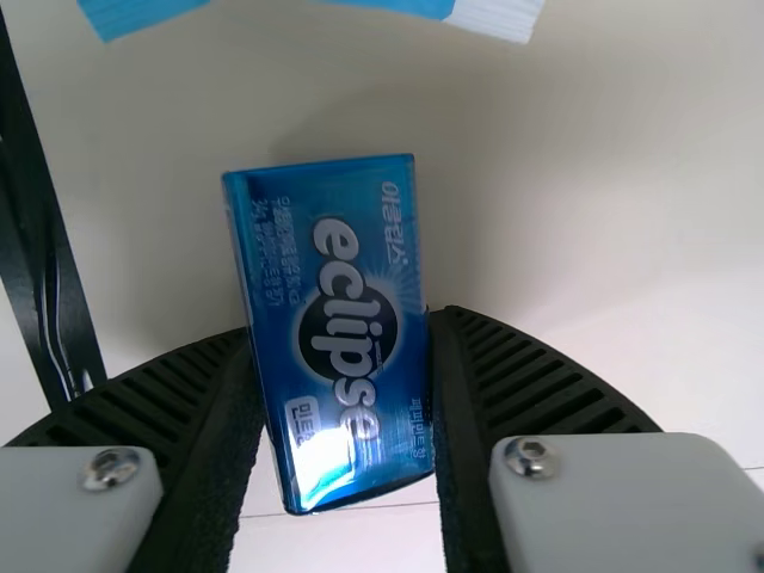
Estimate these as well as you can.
Input: What's the span of the blue box near (325, 233) along its longest direction? Report lengths in inches. Spell it out.
Output: three inches
Input: Is the blue box near (325, 233) small enough across to fit a 3 inches opening?
Output: yes
